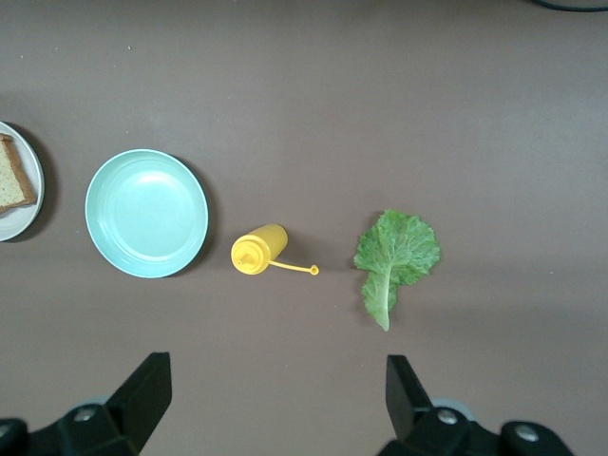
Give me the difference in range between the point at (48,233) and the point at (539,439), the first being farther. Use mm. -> 518
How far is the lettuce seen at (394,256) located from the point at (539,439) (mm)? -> 449
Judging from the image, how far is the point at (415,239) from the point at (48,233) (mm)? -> 596
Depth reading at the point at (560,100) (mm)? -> 507
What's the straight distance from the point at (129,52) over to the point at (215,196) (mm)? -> 254
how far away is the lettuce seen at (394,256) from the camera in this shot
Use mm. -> 535
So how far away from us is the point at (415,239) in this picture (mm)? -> 540
